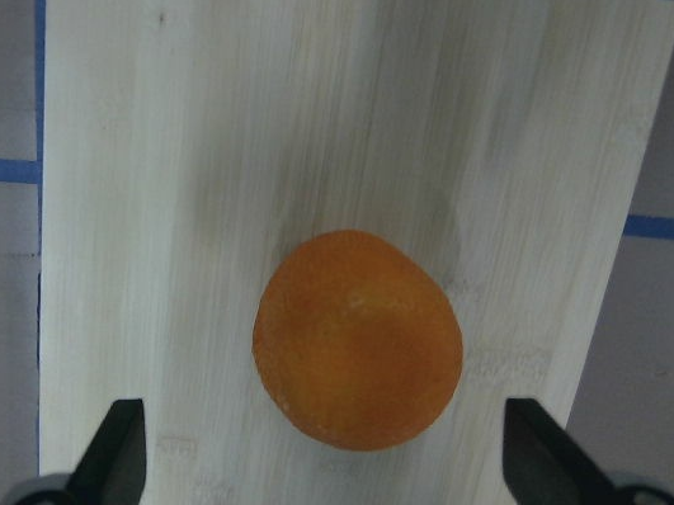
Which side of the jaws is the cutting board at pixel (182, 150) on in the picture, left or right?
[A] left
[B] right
A

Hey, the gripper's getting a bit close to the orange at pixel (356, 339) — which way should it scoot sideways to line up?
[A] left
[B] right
B

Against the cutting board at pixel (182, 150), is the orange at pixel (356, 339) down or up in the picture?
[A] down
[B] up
A

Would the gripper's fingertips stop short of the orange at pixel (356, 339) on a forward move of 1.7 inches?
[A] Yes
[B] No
B

